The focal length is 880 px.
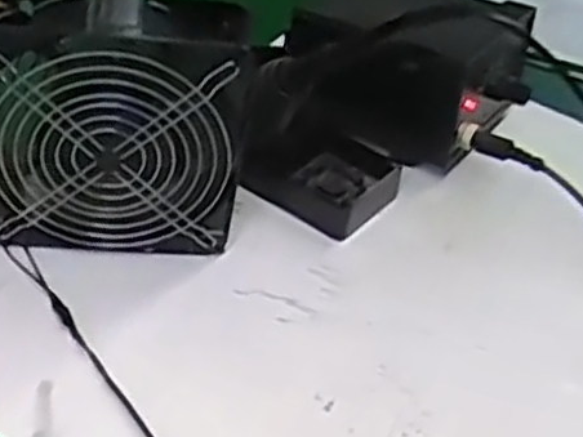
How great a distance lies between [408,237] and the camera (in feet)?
1.896

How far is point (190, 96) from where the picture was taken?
458 millimetres

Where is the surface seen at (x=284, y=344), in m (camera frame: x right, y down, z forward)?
(-0.004, 0.071, 0.497)

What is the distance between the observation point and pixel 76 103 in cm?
45.5

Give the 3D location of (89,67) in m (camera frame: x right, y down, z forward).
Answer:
(-0.104, -0.078, 0.446)

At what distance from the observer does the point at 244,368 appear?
48.5cm

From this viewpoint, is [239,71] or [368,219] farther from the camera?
[368,219]

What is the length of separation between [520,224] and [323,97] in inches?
5.91

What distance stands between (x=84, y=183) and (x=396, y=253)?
20.0 cm

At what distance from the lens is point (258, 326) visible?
0.504 m

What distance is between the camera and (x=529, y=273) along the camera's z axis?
0.566 m

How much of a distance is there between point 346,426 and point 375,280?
0.369 ft

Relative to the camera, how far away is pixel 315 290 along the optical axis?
1.738 feet

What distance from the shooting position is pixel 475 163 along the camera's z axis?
0.606m

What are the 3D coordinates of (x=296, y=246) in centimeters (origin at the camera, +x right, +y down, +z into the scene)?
(0.2, 1.8, 55.8)

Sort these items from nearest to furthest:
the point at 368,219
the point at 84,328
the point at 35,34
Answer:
1. the point at 35,34
2. the point at 84,328
3. the point at 368,219

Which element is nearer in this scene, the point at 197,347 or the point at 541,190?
the point at 197,347

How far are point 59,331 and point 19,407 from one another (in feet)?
0.180

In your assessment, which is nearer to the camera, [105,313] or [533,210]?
[105,313]

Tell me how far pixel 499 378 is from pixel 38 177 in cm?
28.8

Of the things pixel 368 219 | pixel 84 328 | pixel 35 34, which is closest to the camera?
pixel 35 34

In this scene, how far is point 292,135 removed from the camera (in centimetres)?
59.5

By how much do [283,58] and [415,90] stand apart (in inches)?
3.49
